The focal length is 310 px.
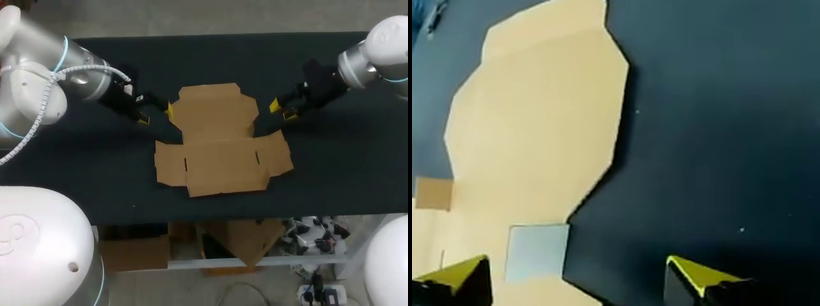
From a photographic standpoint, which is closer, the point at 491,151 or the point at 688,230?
the point at 688,230

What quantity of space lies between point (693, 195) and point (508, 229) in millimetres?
155

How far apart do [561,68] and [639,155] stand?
0.103 metres

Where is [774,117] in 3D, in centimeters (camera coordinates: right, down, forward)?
(7.6, -1.6, 13.3)

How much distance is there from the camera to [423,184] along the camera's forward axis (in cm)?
27.9

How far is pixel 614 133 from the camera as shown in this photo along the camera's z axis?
0.182 meters

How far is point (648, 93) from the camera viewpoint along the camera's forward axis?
0.180 metres

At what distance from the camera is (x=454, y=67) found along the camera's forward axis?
15.50 inches

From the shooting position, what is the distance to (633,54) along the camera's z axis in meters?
0.193

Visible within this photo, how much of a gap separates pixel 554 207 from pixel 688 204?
0.314 feet

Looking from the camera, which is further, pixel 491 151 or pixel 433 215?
pixel 433 215

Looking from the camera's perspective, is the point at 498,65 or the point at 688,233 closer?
the point at 688,233

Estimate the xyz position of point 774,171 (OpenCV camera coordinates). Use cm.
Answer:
(7.3, 0.9, 12.8)

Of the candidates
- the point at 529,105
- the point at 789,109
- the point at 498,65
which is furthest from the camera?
the point at 498,65

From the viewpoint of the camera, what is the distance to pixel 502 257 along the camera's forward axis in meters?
0.232

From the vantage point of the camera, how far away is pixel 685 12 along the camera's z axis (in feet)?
0.570

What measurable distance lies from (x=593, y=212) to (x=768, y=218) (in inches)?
4.06

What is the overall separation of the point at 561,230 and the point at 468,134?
0.597 feet

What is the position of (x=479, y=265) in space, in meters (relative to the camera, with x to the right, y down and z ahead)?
(-0.046, 0.039, 0.094)

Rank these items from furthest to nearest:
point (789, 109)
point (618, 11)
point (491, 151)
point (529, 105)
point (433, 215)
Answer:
point (433, 215), point (491, 151), point (529, 105), point (618, 11), point (789, 109)

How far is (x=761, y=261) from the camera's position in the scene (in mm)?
123

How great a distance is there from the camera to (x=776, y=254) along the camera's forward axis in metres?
0.120

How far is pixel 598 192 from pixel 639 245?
0.143 ft
